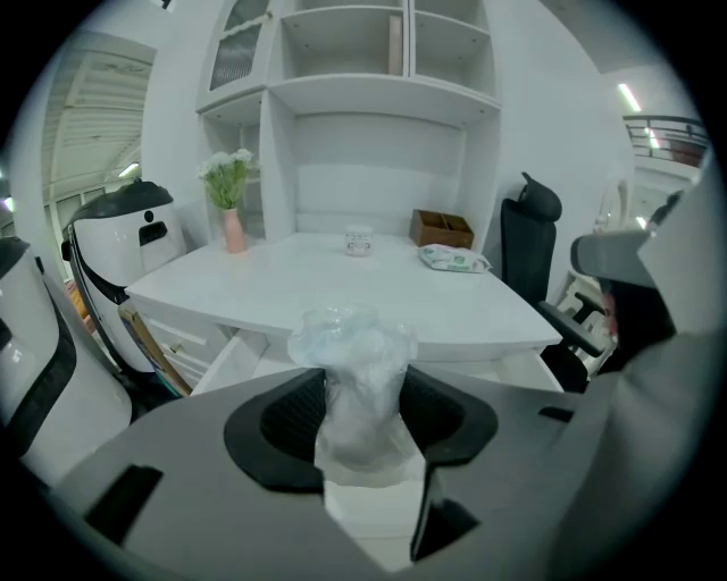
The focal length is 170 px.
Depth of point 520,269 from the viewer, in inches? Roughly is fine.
about 23 inches
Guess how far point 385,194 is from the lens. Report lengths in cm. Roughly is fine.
about 64 centimetres
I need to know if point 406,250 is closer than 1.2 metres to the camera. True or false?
true
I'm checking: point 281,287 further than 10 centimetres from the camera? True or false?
true
